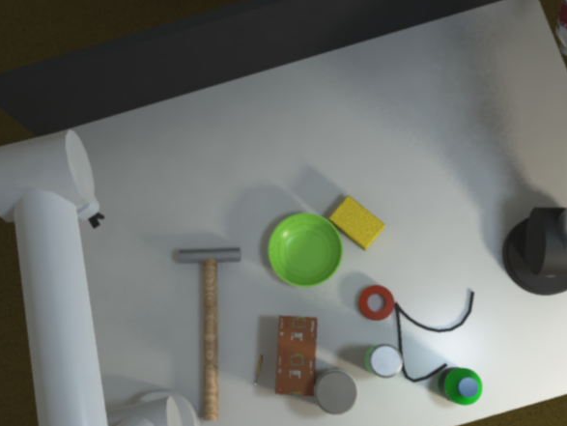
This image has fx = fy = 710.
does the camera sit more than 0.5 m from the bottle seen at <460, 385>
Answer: yes
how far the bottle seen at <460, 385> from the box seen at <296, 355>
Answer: 0.27 m
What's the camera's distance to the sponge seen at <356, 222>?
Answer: 1.25 m
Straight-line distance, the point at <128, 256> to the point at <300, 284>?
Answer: 0.32 m
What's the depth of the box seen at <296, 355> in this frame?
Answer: 1.17 m
